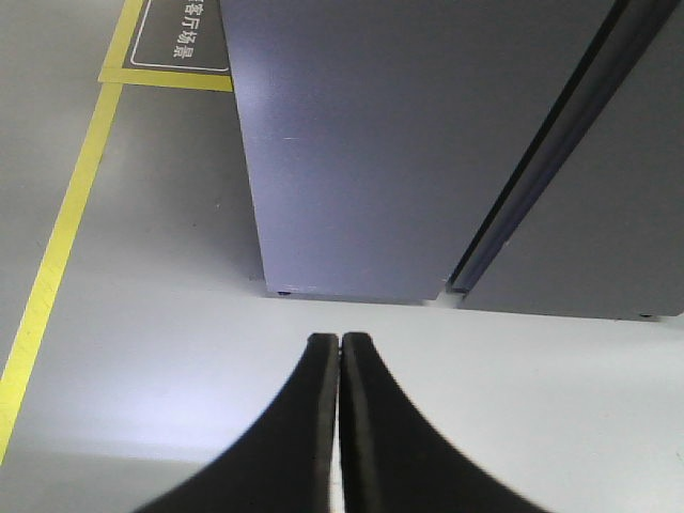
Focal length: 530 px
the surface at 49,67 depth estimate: 57 inches
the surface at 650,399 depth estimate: 41 inches
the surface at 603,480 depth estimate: 38 inches
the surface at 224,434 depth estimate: 41 inches
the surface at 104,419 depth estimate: 41 inches
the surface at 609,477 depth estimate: 39 inches
